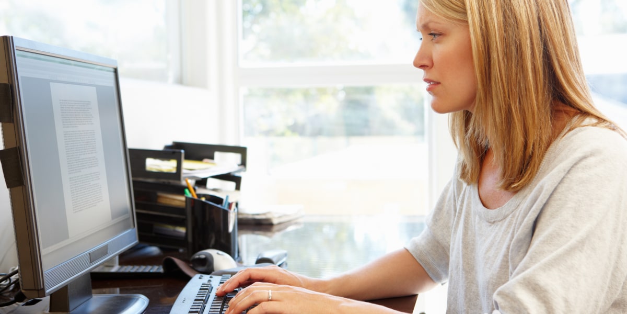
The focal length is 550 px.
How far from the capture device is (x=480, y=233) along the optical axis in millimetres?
979

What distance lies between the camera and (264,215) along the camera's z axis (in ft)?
5.89

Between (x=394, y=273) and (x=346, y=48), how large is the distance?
5.32 ft

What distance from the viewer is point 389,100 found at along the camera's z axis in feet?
8.24

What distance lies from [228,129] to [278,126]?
0.77 feet

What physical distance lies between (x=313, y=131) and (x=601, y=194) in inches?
75.2

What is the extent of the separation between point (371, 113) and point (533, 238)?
1.79 metres

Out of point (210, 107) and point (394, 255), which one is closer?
point (394, 255)

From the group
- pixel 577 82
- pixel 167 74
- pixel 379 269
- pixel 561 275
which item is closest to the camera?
pixel 561 275

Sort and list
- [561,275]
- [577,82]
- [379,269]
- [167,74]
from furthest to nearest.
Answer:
[167,74] → [379,269] → [577,82] → [561,275]

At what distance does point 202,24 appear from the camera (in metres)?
2.41

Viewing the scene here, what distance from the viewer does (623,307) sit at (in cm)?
80

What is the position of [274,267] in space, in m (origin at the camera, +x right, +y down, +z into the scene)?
(-0.08, 0.21, 1.04)

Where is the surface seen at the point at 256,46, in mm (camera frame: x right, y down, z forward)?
(-271, -526, 2619)

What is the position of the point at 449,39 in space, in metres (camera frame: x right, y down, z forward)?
(0.23, -0.20, 0.92)

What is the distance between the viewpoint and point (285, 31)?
102 inches

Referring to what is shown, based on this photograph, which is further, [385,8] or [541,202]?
[385,8]

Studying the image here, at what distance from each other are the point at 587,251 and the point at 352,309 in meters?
0.34

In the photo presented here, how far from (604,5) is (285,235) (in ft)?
5.72

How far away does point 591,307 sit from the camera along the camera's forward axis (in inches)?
28.5

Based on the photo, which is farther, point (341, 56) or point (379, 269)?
point (341, 56)

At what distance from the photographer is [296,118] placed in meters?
2.60

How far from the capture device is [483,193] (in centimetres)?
102
